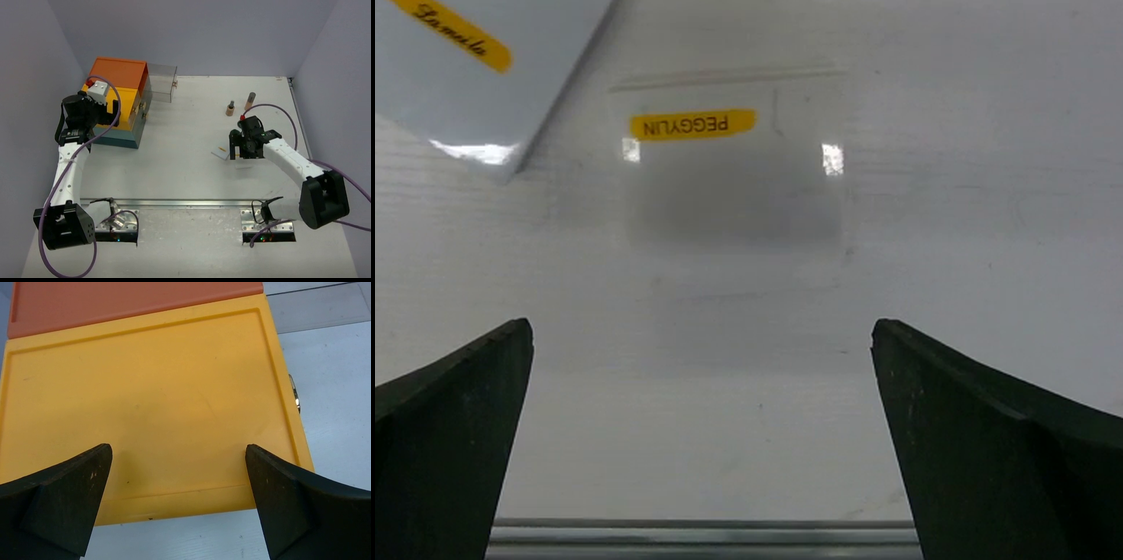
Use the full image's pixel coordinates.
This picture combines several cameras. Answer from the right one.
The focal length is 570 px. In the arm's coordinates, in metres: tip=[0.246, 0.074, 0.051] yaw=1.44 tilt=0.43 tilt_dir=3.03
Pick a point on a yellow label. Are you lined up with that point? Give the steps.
Yellow label: pixel (453, 32)
Where the gripper would land: (700, 235)
Gap right in the picture ~ -0.075 m
Gap up in the picture ~ 0.072 m
Picture right, in the arm's axes = (cos(yaw), sin(yaw)) = (cos(1.44), sin(1.44)) = (0.130, 0.991)
Picture up, in the arm's axes = (-sin(yaw), cos(yaw)) = (-0.991, 0.130)
Move = gap right * picture right + gap up * picture up = -0.075 * (0.130, 0.991) + 0.072 * (-0.991, 0.130) = (-0.081, -0.065) m
New position = tip + move = (0.246, 0.074) + (-0.081, -0.065) = (0.165, 0.009) m
Distance to move = sqrt((-0.081)**2 + (-0.065)**2) = 0.104 m
Lined up (within 0.02 m)? 0.104 >= 0.02, so no
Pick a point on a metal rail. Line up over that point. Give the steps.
Metal rail: pixel (700, 527)
Where the gripper would land: (700, 235)
Gap right in the picture ~ -0.001 m
Gap up in the picture ~ -0.158 m
Picture right, in the arm's axes = (cos(yaw), sin(yaw)) = (cos(1.44), sin(1.44)) = (0.130, 0.991)
Picture up, in the arm's axes = (-sin(yaw), cos(yaw)) = (-0.991, 0.130)
Move = gap right * picture right + gap up * picture up = -0.001 * (0.130, 0.991) + (-0.158) * (-0.991, 0.130) = (0.156, -0.022) m
New position = tip + move = (0.246, 0.074) + (0.156, -0.022) = (0.402, 0.052) m
Distance to move = sqrt(0.156**2 + (-0.022)**2) = 0.158 m
Already lined up (within 0.02 m)? 0.158 >= 0.02, so no
